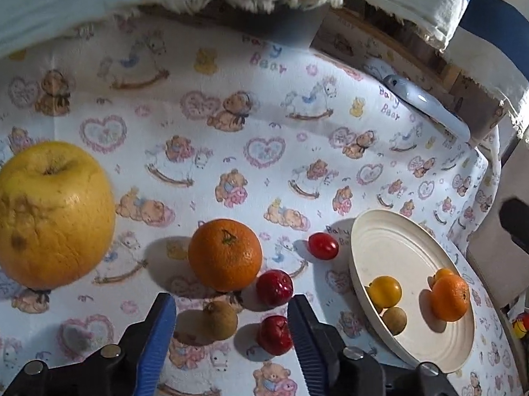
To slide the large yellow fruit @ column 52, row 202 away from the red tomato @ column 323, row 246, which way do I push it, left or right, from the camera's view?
left
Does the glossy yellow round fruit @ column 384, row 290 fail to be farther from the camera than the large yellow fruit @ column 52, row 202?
no
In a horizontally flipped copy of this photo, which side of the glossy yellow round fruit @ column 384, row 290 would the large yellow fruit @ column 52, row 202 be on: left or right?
right
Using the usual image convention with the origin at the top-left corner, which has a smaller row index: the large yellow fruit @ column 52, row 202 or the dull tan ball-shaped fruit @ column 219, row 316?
the large yellow fruit
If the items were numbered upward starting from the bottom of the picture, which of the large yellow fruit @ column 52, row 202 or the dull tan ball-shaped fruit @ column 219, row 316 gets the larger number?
the large yellow fruit
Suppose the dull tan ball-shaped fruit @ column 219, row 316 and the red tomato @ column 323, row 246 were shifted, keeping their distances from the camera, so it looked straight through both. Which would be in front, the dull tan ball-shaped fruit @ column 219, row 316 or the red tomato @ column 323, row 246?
the dull tan ball-shaped fruit
